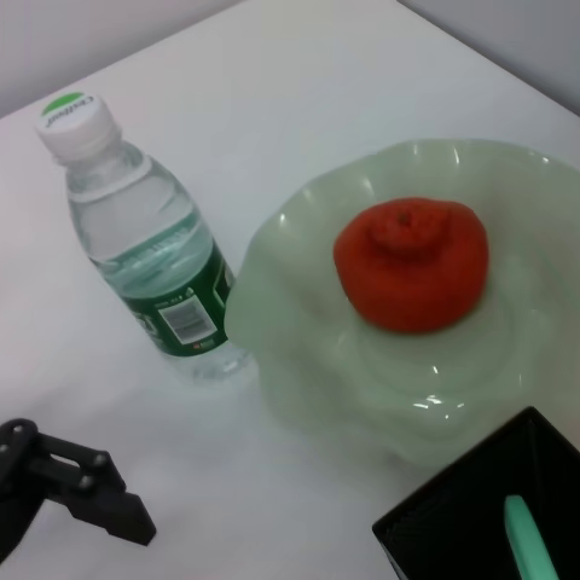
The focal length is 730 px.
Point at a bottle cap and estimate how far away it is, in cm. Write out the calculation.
Location: (77, 126)
Edge pixels: (46, 144), (106, 107)
Size in pixels = √((106 - 46)² + (144 - 107)²) = 70 px
True size ≈ 3.1 cm
Depth = focal length × true size / size in pixels = 730 × 3.1 / 70 = 32.3 cm
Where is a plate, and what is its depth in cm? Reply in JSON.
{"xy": [429, 393], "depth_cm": 40.4}
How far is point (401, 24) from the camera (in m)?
0.66
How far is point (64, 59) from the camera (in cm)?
71.0
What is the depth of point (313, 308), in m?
0.44
